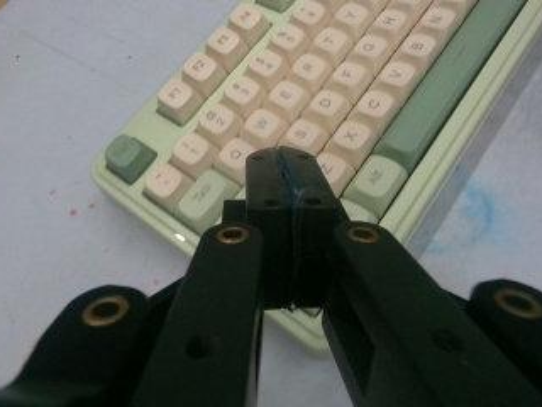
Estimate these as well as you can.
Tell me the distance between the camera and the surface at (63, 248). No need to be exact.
20 centimetres
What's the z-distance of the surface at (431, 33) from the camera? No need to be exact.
17 centimetres
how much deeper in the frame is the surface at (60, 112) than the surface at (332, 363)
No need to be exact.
10 centimetres
